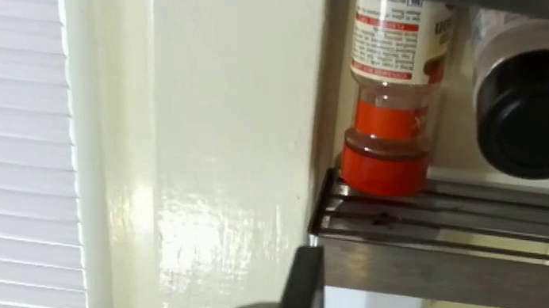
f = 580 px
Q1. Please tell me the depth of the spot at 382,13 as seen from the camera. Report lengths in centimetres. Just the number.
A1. 24.9

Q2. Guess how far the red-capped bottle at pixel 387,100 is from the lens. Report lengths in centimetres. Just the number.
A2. 26.3

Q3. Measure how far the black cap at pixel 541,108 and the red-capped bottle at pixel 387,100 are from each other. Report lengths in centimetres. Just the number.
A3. 9.0

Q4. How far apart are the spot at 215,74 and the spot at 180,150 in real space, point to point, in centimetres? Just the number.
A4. 4.6

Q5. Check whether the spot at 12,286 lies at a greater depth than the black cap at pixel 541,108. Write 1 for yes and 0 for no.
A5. 1

